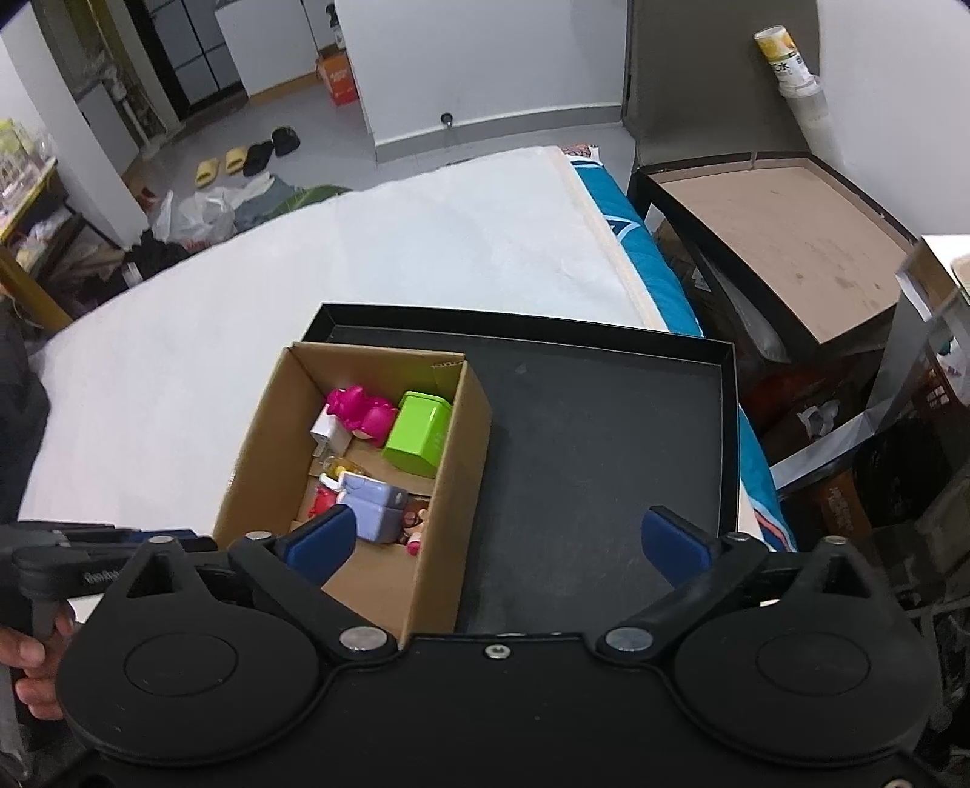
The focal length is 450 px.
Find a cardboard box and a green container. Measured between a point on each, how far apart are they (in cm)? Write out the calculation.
Cardboard box: at (429, 581), depth ≈ 26.0 cm
Green container: at (416, 444), depth ≈ 33.4 cm
Gap across the image ≈ 8.0 cm
Depth gap = 33.4 − 26.0 = 7.4 cm
Distance = √(gap across the image² + depth gap²) = √(8.0² + 7.4²) = 10.9 cm
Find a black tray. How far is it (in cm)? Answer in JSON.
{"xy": [611, 422], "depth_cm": 38.5}
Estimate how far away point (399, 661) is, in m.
0.053
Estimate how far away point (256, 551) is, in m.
0.079
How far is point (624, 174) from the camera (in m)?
1.331
